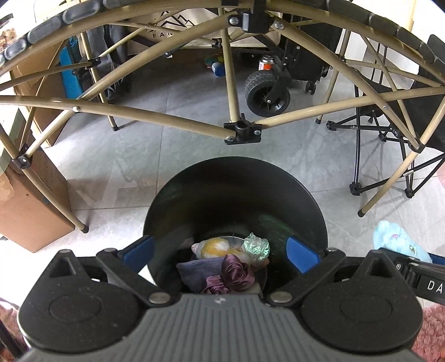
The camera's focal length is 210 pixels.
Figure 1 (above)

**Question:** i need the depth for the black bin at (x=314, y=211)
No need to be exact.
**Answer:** 249 mm

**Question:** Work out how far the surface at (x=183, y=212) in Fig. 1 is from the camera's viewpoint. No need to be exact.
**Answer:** 329 mm

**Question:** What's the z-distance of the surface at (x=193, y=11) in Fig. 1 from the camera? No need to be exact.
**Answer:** 475 mm

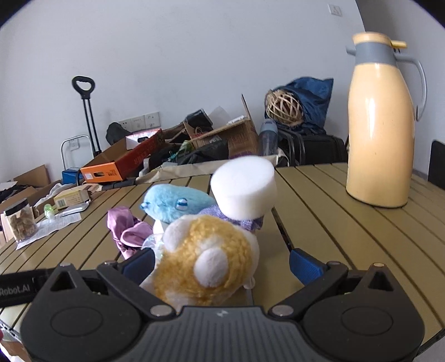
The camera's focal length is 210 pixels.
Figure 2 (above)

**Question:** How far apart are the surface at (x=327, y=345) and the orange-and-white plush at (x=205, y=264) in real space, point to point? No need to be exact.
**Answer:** 83 mm

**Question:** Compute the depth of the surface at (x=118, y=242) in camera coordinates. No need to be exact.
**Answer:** 261 mm

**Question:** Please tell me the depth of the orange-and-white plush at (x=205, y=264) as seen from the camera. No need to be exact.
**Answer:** 112 mm

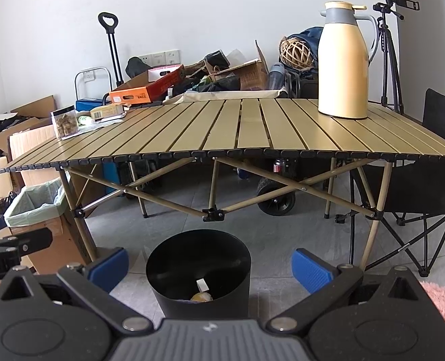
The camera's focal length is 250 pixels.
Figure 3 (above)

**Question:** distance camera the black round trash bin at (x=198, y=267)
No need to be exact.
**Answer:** 634 mm

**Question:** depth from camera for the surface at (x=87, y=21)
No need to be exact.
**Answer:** 1250 mm

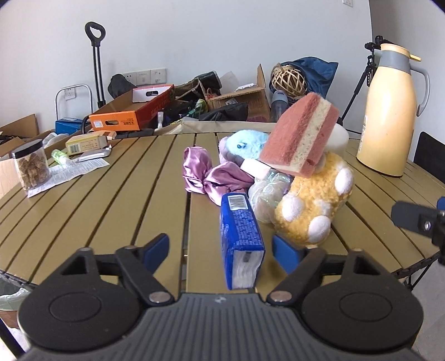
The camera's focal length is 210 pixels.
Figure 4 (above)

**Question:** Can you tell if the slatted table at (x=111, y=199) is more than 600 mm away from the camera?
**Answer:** no

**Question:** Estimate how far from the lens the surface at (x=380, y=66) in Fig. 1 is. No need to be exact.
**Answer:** 352 mm

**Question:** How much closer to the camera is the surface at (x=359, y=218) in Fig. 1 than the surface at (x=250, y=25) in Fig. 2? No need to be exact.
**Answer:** 306 mm

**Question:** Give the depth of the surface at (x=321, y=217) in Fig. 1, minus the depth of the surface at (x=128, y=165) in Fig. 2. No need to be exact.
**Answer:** -442 mm

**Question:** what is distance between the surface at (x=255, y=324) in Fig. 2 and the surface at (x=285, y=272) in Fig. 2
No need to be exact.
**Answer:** 174 mm

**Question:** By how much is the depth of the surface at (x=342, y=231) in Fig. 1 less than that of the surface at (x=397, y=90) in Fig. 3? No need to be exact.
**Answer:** 565 mm

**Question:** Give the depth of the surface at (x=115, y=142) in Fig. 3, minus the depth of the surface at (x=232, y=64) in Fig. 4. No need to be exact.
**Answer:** -473 mm

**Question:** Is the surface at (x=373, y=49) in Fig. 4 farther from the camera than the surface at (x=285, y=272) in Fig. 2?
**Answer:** yes

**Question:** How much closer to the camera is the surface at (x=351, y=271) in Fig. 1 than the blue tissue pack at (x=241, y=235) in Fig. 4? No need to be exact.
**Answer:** 72 mm

